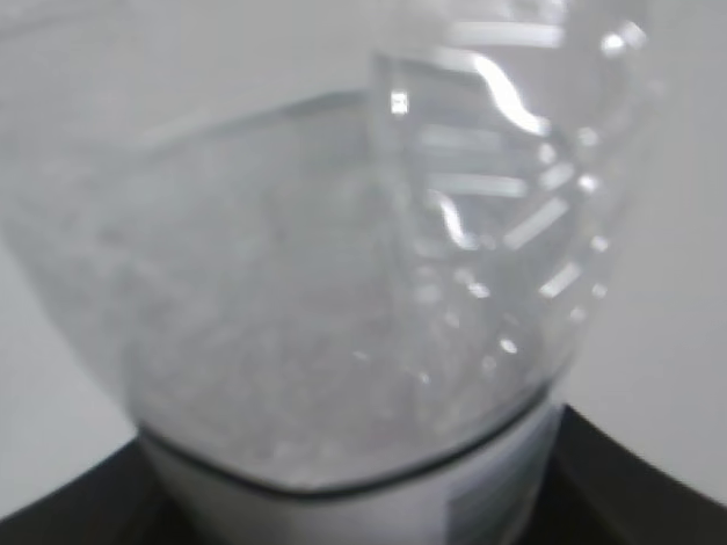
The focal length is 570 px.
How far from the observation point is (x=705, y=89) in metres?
0.322

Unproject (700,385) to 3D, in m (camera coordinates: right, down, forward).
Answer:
(0.143, 0.048, 0.245)

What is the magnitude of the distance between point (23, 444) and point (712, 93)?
392mm

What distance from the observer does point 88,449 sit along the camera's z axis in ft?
0.975

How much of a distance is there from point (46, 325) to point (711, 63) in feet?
1.290

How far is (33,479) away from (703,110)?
383mm

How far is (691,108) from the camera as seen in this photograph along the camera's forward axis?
0.317 m

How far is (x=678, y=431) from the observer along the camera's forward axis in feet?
0.766

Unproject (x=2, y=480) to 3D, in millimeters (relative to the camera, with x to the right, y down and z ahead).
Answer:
(-145, 84, 235)

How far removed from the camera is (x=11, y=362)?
0.251 metres

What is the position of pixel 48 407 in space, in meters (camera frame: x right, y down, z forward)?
(-0.147, 0.063, 0.271)

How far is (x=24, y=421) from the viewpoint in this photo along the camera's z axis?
0.254 metres

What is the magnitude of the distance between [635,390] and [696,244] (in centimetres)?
8.4

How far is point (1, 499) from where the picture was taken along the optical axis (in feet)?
0.764

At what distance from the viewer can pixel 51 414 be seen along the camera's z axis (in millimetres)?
272

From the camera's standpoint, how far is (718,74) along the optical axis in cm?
33.0
